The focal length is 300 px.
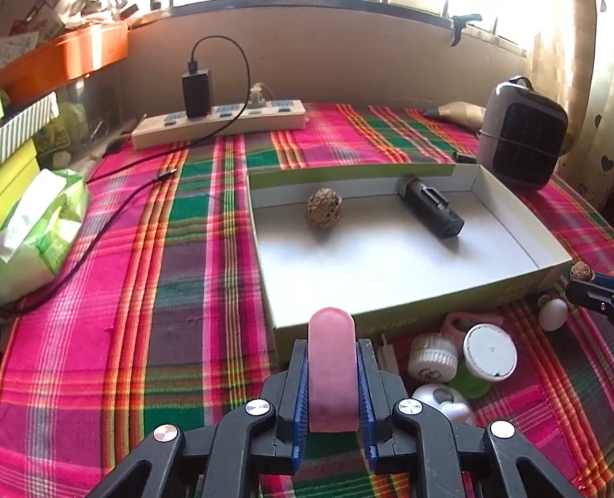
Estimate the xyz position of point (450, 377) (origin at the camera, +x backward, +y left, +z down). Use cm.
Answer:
(-13.5, -7.4, 6.7)

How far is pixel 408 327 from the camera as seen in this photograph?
6.37 inches

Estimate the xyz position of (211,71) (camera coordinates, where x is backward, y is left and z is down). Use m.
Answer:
(-0.496, 0.189, -0.347)

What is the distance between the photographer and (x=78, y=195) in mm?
239

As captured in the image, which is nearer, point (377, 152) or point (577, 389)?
point (577, 389)

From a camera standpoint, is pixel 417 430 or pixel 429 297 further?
pixel 429 297

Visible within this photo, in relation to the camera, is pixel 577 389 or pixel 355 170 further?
pixel 355 170

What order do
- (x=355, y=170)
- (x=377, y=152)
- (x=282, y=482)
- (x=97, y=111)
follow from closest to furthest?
1. (x=282, y=482)
2. (x=355, y=170)
3. (x=377, y=152)
4. (x=97, y=111)

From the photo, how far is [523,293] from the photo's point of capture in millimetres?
185

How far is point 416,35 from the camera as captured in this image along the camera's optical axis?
482mm

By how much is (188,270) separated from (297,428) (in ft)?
0.545

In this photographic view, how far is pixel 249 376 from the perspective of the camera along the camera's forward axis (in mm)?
152

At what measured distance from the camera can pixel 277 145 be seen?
0.354 m

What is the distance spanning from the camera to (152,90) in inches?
19.19

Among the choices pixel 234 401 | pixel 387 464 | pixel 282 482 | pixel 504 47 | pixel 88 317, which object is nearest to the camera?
pixel 387 464

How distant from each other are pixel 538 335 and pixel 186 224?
29.5 centimetres

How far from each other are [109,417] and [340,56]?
0.638 meters

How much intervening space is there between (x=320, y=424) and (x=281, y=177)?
19.6 centimetres

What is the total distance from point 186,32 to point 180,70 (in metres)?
0.081

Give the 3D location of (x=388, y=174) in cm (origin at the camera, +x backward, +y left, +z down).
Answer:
(-26.5, -7.4, -6.9)

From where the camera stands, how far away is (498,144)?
0.294 m

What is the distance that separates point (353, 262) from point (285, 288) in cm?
5.4

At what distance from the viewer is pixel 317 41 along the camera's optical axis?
49.0cm
